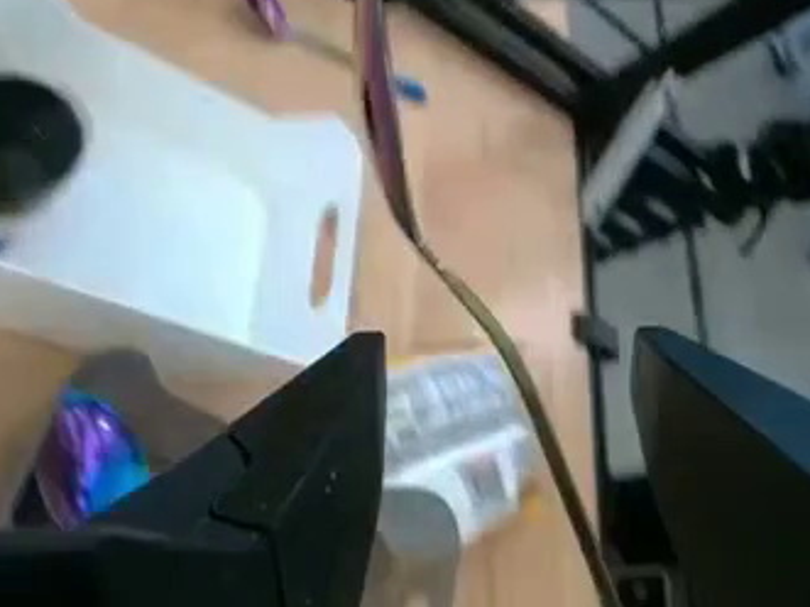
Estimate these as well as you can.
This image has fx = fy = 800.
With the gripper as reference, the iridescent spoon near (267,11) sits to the left.
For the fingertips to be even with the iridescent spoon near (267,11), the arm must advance 428 millimetres.
